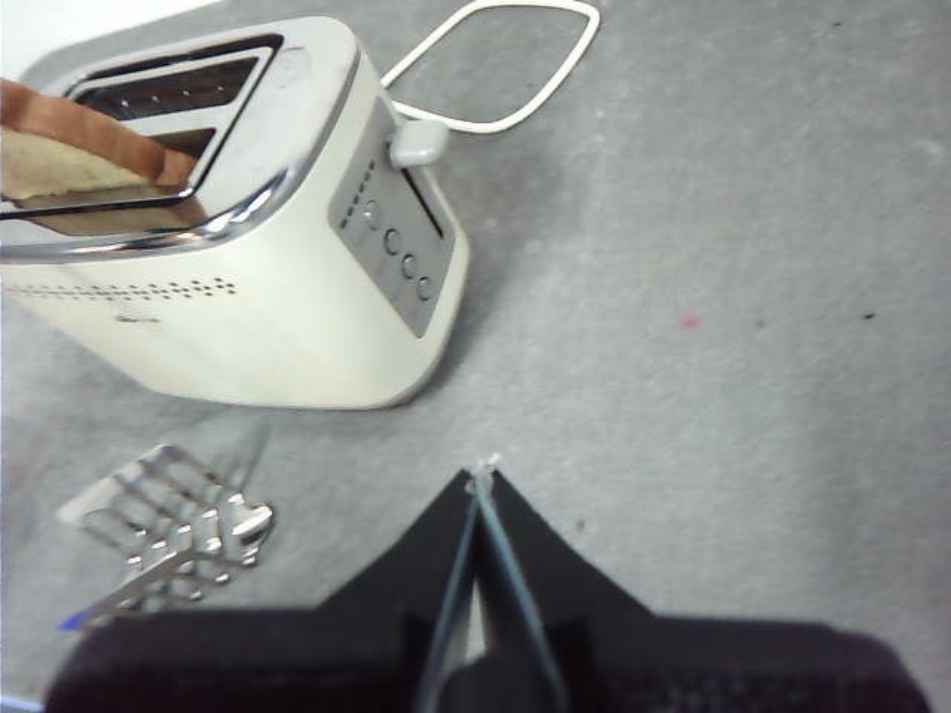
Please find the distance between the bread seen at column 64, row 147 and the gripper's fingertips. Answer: about 27.2 cm
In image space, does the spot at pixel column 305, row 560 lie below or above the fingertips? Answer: below
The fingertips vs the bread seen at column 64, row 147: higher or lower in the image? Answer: lower
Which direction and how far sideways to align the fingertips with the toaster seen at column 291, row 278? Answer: 8.8 cm left
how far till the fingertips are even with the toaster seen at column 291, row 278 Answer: about 18.0 cm
